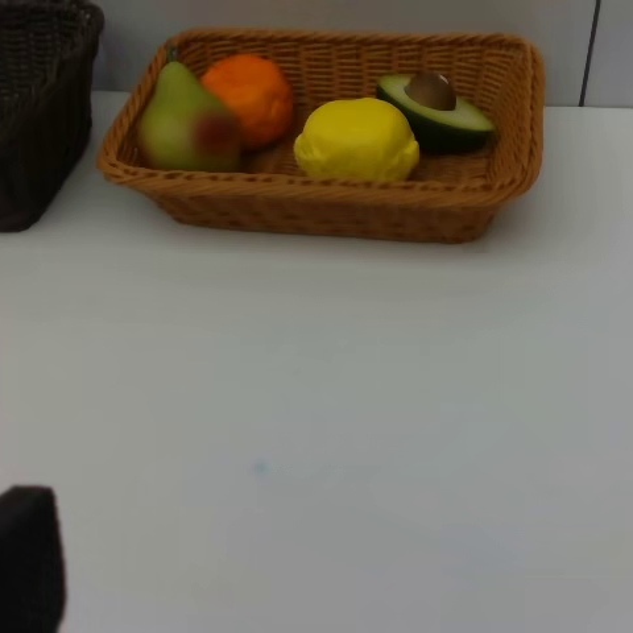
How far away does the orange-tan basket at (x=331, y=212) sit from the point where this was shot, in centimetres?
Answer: 53.4 centimetres
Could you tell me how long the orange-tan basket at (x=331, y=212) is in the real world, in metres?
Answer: 0.294 metres
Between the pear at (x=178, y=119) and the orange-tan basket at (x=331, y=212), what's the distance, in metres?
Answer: 0.120 metres
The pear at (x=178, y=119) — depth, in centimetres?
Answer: 53.5 centimetres
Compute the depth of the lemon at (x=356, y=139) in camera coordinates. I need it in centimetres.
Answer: 53.1 centimetres
